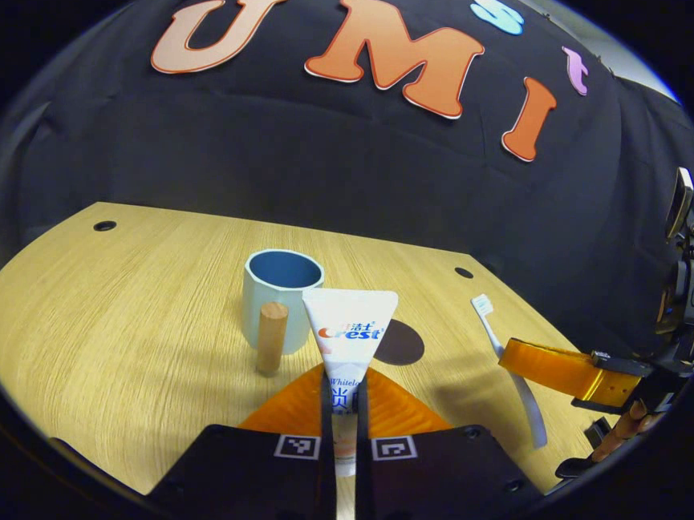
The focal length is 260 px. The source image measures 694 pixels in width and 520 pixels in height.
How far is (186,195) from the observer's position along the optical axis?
0.492 meters

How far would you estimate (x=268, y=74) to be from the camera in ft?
1.171

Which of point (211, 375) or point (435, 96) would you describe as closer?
point (211, 375)

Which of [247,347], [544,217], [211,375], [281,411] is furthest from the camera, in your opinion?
[544,217]

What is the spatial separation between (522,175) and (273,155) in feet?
2.127

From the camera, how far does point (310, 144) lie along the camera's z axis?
471 mm

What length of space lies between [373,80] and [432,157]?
9.29 inches

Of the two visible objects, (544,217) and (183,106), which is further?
(544,217)

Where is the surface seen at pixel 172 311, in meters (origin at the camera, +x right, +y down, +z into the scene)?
(-0.231, 0.079, 0.277)

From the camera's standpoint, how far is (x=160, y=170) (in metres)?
0.437

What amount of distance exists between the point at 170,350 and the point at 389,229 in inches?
21.56

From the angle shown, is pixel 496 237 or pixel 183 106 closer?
pixel 183 106

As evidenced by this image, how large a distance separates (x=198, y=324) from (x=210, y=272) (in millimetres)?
118

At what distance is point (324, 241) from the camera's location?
0.567m

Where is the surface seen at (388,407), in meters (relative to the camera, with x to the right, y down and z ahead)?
(0.019, 0.074, 0.095)

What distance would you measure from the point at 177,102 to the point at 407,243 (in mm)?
684

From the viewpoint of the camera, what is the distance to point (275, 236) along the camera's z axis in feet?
1.727

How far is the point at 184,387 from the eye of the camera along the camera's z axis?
0.195 m

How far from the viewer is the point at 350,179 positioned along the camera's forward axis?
534 millimetres

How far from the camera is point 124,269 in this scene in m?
0.300

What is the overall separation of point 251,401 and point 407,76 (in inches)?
25.97

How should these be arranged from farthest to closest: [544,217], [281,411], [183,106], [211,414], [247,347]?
[544,217] → [183,106] → [247,347] → [211,414] → [281,411]

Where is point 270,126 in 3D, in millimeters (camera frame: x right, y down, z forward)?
(-151, -303, 434)
